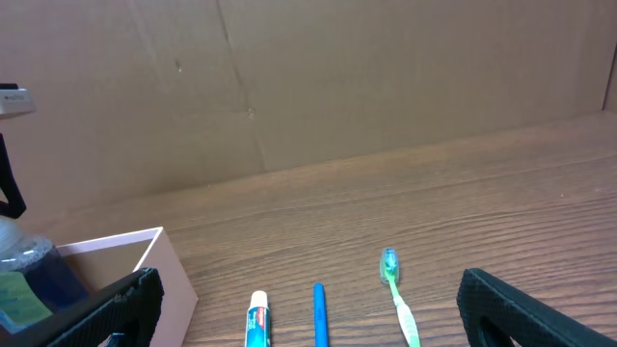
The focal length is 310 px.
Work out how far point <324, 153> is from the camera's viewpoint. [inches] A rough figure will do. Don't use digits.
Answer: Twenty-five inches.
Let me check the distance from point <324, 153> to point <279, 151>. [inches] A rough figure will do. Don't use digits.
Answer: Four inches.
Please estimate how far point <495, 219> lies from point <450, 273>. [inches] A rough figure will do. Don't use digits.
Answer: Four inches.
What depth would a depth sensor at the camera report for point <506, 207> in inches? A rough figure will do. Don't use digits.
Answer: Sixteen inches.
What's the depth of point <350, 146> in this frame in inches? A rough figure will do. Don't use digits.
Answer: Twenty-five inches.
Between point <258, 26> and point <279, 151>, how much farther out is the latter in inches? A rough figure will do. Don't use digits.
Answer: Four inches.
